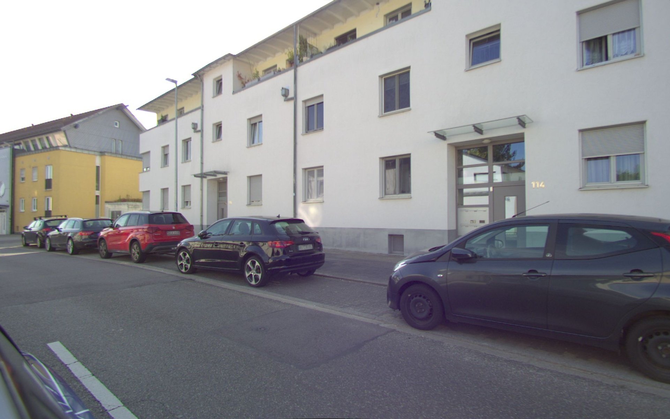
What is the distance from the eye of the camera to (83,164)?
32.4m

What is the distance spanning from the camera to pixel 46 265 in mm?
10257

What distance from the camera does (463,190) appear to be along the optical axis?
36.8 ft

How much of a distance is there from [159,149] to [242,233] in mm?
18808

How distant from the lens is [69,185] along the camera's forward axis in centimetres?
3139

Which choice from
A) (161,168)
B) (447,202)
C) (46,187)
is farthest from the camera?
(46,187)

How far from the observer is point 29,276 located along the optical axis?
838 cm

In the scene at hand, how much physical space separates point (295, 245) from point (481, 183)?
6093 millimetres

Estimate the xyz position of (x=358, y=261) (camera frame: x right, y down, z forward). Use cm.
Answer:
(80, 144, 969)

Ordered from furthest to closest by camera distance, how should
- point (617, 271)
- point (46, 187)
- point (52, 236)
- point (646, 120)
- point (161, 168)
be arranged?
point (46, 187), point (161, 168), point (52, 236), point (646, 120), point (617, 271)

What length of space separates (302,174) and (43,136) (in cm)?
3260

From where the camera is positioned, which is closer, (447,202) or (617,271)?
(617,271)

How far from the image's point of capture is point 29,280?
7693 millimetres

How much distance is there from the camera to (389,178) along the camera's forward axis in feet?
41.2

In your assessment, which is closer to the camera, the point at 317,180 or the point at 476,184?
the point at 476,184

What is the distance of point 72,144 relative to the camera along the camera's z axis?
3186 centimetres

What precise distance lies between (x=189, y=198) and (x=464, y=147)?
1624cm

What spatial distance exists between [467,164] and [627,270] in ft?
24.7

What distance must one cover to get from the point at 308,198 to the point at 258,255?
293 inches

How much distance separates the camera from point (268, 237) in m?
6.88

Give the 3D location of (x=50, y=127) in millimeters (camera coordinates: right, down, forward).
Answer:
(-28168, -7888, 35154)

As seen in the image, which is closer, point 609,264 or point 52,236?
point 609,264

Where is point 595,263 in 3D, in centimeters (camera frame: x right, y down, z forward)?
(252, 50, 329)
